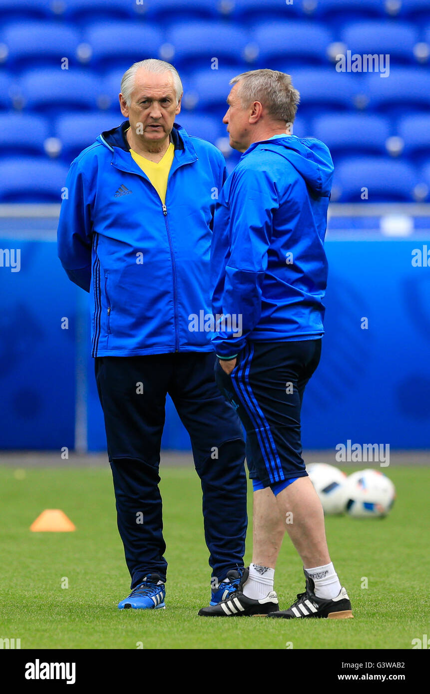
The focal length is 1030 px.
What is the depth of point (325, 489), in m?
6.359
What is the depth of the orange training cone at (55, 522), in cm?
575.6
